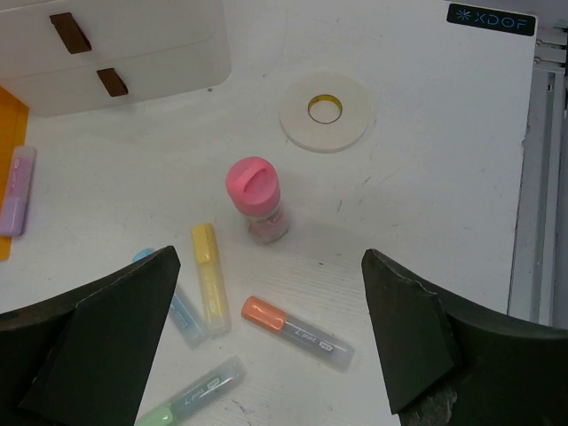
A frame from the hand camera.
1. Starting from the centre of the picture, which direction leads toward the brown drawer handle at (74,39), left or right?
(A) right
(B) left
B
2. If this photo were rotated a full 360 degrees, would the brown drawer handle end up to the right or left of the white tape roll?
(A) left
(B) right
A
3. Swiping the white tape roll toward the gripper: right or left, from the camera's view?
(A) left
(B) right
A
